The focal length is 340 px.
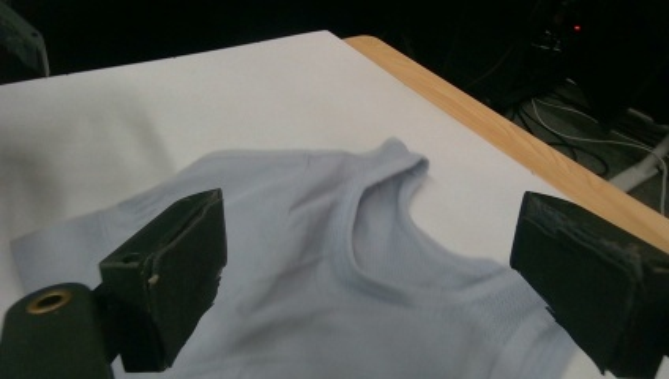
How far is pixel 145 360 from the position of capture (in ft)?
0.211

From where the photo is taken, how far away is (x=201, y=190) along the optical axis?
25.8 centimetres

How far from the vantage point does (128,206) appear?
9.73 inches

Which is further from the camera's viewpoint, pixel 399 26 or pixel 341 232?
pixel 399 26

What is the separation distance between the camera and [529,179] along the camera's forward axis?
0.355m

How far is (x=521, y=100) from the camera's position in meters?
1.677

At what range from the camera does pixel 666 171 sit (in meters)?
1.389

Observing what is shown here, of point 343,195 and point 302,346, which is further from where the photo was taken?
point 343,195

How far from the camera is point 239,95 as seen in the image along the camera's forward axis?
0.417 m

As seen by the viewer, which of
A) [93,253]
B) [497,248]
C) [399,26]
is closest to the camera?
[93,253]

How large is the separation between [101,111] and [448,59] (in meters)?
1.424

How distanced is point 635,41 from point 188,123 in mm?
1778

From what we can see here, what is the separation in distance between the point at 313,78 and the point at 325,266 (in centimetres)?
30.4

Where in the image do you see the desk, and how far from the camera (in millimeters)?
[488, 125], 451 millimeters

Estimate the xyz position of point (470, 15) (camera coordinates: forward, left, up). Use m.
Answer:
(1.335, -0.541, 0.688)

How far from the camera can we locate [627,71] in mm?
1395

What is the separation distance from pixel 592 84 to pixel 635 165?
16.65 inches

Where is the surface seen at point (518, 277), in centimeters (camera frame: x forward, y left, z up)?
(24.1, -13.1, -6.1)
